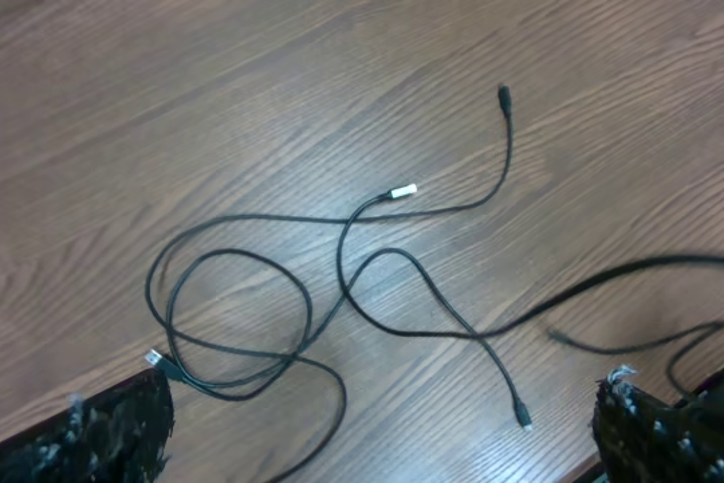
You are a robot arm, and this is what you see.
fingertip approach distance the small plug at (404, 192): 39.1 cm
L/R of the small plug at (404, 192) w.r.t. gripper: Right
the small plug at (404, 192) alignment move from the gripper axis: Right: 1.6 cm, then down: 9.2 cm
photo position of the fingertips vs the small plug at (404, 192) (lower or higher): Lower
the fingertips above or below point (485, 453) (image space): Above
